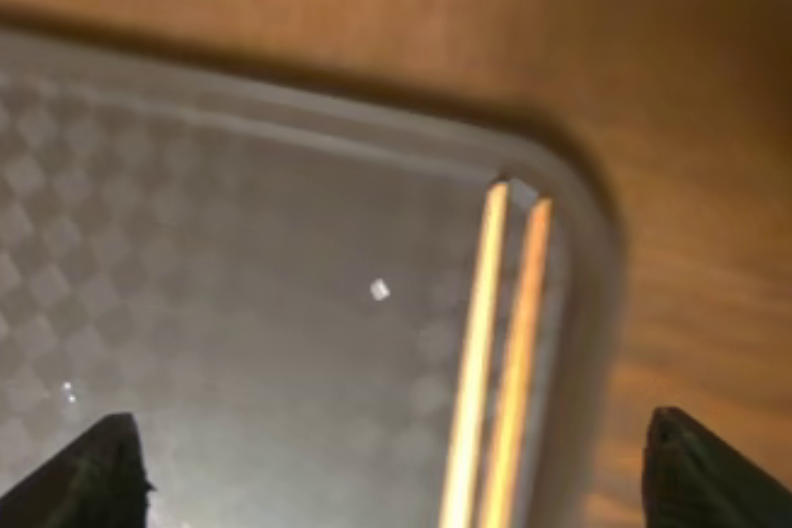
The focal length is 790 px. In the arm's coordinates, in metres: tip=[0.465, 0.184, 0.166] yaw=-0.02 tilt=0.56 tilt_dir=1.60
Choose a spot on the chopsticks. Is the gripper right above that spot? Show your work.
Chopsticks: pixel (512, 388)
Where the gripper would land: (418, 362)
Error right in the picture ≈ 0.031 m
Error up in the picture ≈ -0.008 m
Picture right, in the arm's axes = (cos(yaw), sin(yaw)) = (cos(-0.02), sin(-0.02)) = (1.000, -0.020)
Picture up, in the arm's axes = (-sin(yaw), cos(yaw)) = (0.020, 1.000)
Move = error right × picture right + error up × picture up = 0.031 × (1.000, -0.020) + (-0.008) × (0.020, 1.000) = (0.031, -0.009) m
Target = tip + move = (0.465, 0.184) + (0.031, -0.009) = (0.496, 0.175) m
Distance to move = √(0.031² + (-0.009)²) = 0.032 m
Lined up (within 0.02 m)? 0.032 ≥ 0.02, so no
